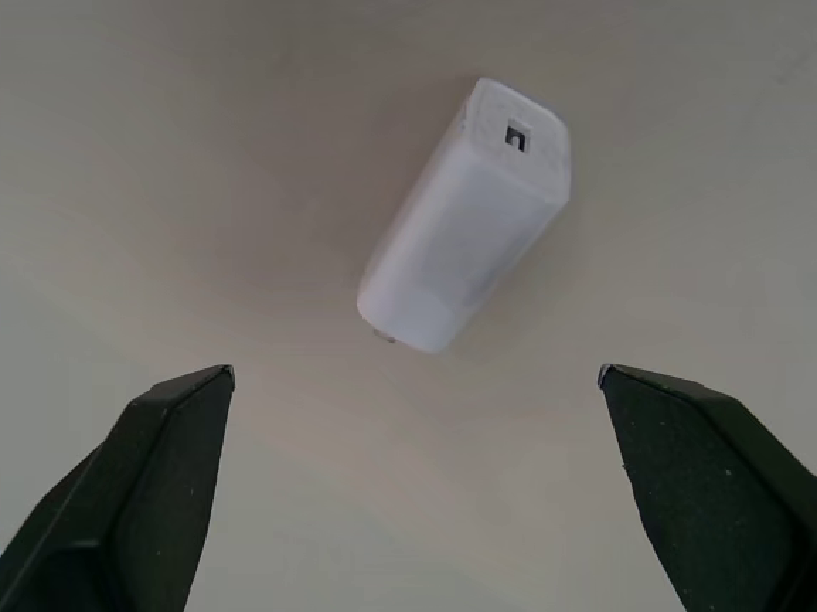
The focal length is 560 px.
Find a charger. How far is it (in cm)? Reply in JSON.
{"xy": [465, 216], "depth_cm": 11.5}
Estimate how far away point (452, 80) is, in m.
0.115
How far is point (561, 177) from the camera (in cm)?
11.2
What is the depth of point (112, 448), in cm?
6.9
